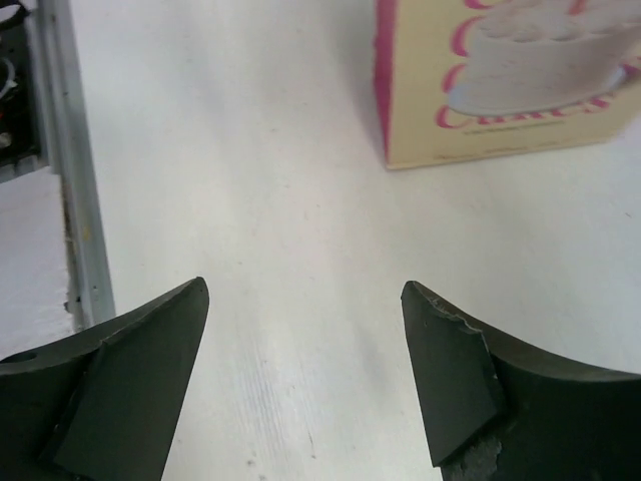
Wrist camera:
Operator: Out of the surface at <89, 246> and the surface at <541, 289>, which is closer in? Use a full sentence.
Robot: Between the surface at <541, 289> and the surface at <89, 246>, the nearer to the camera turns out to be the surface at <541, 289>.
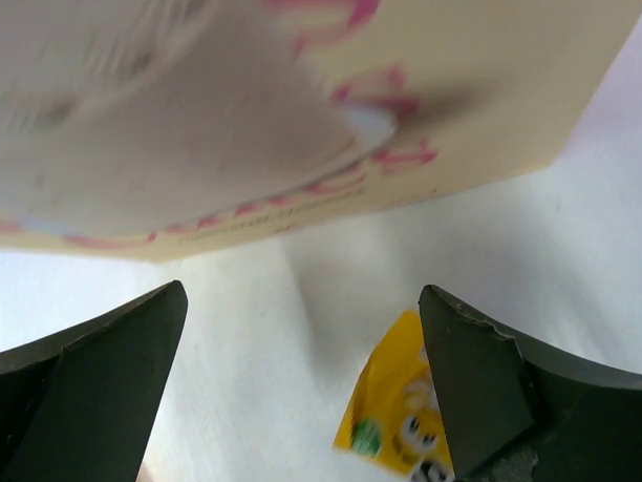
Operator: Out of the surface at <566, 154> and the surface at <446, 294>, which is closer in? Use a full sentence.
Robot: Between the surface at <446, 294> and the surface at <566, 154>, the nearer to the camera turns out to be the surface at <446, 294>.
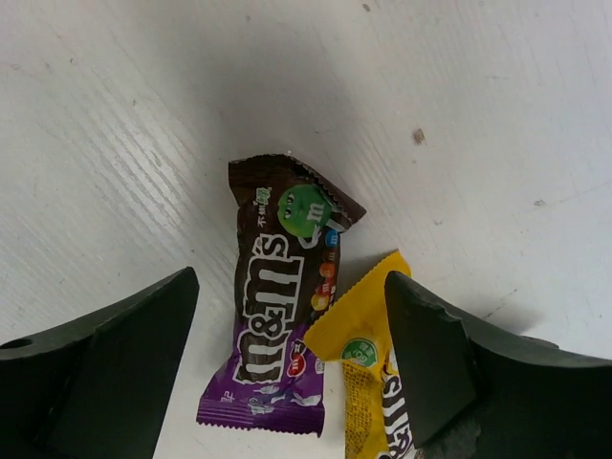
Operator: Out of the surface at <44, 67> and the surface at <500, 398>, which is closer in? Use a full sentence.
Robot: Between the surface at <500, 398> and the surface at <44, 67>, the nearer to the camera turns out to be the surface at <500, 398>.
